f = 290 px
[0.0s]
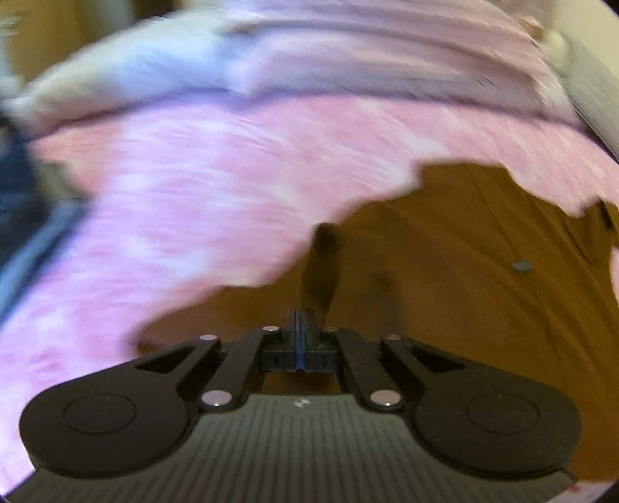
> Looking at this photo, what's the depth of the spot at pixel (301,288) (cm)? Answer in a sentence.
The picture puts the spot at pixel (301,288) at a depth of 26.0 cm.
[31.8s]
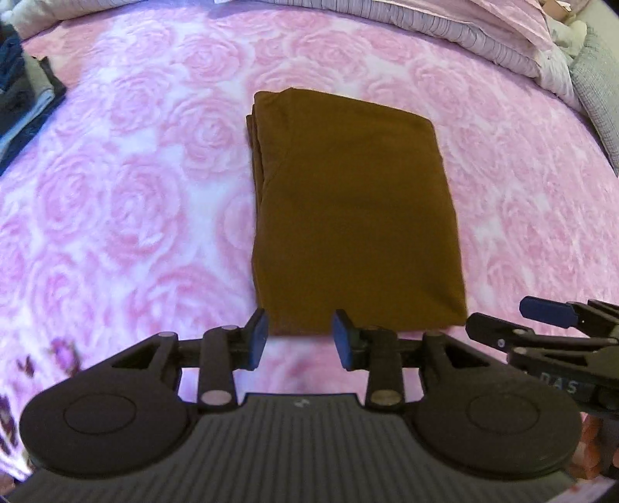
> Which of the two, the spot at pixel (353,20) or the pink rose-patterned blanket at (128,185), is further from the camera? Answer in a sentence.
Of the spot at pixel (353,20) and the pink rose-patterned blanket at (128,185), the one with the larger depth is the spot at pixel (353,20).
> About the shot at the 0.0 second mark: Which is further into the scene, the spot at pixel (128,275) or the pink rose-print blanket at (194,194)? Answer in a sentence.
Of the spot at pixel (128,275) and the pink rose-print blanket at (194,194), the more remote from the camera is the pink rose-print blanket at (194,194).
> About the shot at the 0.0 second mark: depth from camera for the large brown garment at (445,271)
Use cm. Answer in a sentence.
The range from the camera to the large brown garment at (445,271) is 27.1 cm.
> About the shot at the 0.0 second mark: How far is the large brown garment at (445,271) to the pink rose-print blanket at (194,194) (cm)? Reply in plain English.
Straight-line distance, the large brown garment at (445,271) to the pink rose-print blanket at (194,194): 31.7 cm.
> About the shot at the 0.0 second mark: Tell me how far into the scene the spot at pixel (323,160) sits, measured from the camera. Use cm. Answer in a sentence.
The spot at pixel (323,160) sits 39.5 cm from the camera.
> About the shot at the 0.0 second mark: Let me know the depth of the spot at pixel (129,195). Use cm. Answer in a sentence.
Looking through the camera, the spot at pixel (129,195) is about 35.6 cm away.
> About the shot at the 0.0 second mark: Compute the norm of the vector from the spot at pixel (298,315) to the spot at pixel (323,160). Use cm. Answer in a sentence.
The spot at pixel (298,315) and the spot at pixel (323,160) sit about 31.3 cm from each other.
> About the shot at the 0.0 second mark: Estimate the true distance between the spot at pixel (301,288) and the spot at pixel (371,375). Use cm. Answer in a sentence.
From the spot at pixel (301,288) to the spot at pixel (371,375) it is 19.0 cm.
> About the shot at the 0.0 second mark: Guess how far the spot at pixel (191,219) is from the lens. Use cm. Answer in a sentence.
Looking through the camera, the spot at pixel (191,219) is about 33.0 cm away.
